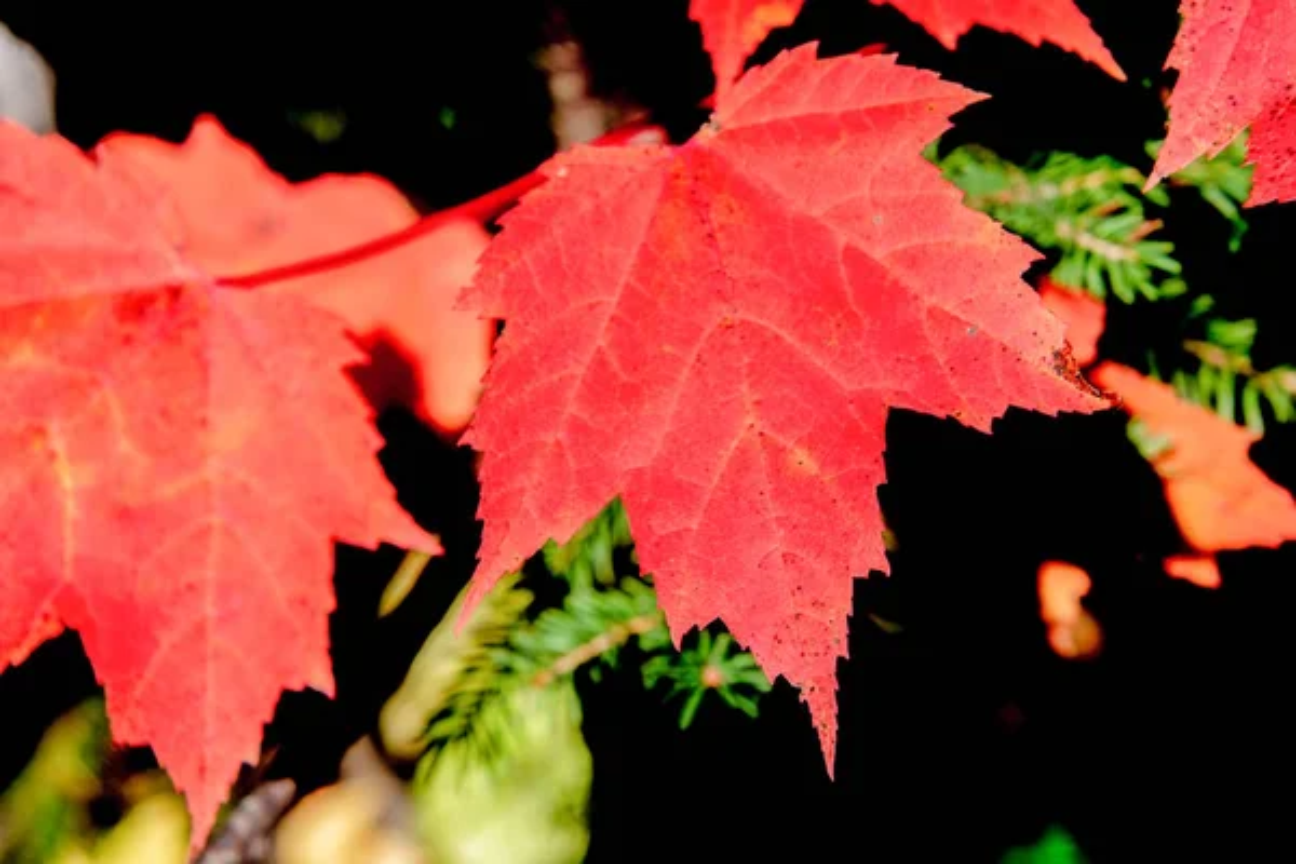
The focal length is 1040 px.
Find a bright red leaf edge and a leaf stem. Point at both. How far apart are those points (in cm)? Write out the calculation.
Bright red leaf edge: pixel (748, 348), depth ≈ 10.4 cm
Leaf stem: pixel (424, 225), depth ≈ 13.2 cm
Offset across the image ≈ 4.2 cm
Depth offset = 13.2 - 10.4 = 2.8 cm
Distance = √(offset across the image² + depth offset²) = √(4.2² + 2.8²) = 5.0 cm
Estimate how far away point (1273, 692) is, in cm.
12.3
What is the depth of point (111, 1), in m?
0.152
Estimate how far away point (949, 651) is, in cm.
12.8
